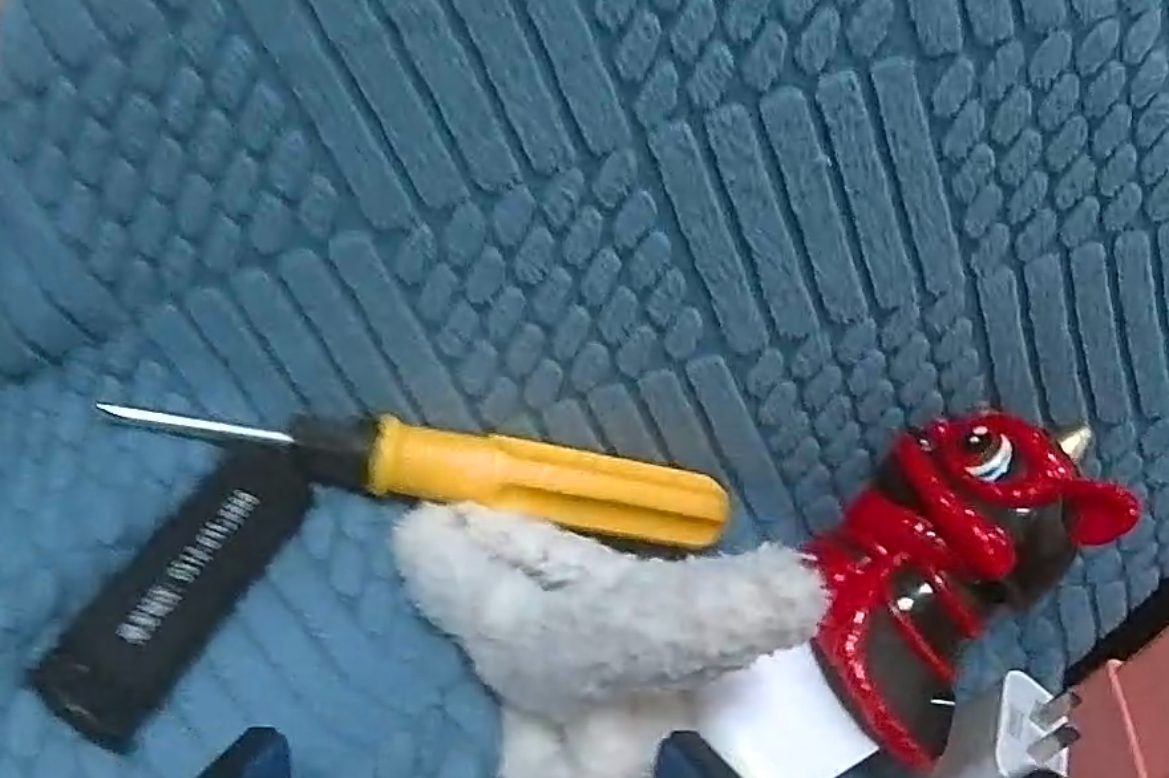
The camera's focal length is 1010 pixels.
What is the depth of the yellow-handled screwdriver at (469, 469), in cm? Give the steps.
Physical size ~ 16.7 cm
Edges: (103, 403), (726, 517)
Size in the image = sqrt((726 - 103)**2 + (517 - 403)**2) = 633 px
Distance from the camera = focal length * physical size / size in the image = 1010 * 16.7 / 633 = 26.6 cm
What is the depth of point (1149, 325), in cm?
22.3
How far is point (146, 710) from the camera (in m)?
0.20
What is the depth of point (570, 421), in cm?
25.9
